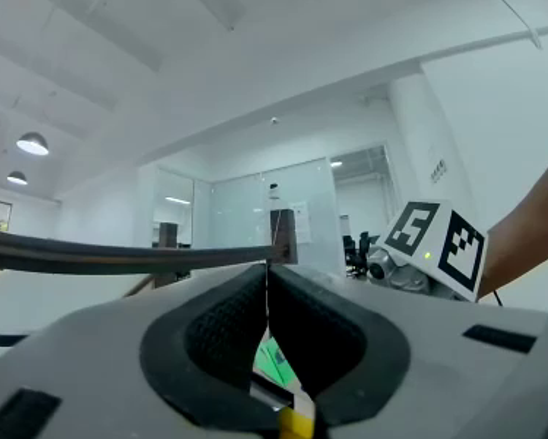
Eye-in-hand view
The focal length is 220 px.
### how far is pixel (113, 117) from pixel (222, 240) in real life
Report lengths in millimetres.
~3758 mm

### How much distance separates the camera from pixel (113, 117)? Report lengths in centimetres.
Its depth is about 385.1 cm.

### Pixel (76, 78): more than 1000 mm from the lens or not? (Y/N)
Y

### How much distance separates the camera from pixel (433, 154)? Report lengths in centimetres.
I'd estimate 199.8 cm.

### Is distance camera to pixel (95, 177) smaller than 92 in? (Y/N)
N

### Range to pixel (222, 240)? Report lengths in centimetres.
That's 512.8 cm.

